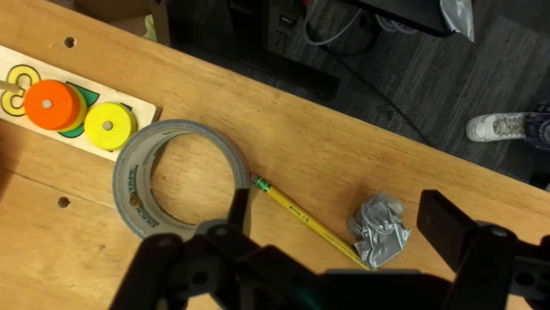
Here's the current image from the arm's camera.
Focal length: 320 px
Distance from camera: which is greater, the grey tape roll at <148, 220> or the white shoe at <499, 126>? The white shoe lies farther out.
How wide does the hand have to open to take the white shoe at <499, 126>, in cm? I'd say 9.5 centimetres.
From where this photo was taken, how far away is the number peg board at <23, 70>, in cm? I'd say 24.7 centimetres.
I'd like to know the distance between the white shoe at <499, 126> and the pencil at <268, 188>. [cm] That's roughly 114.9 centimetres.
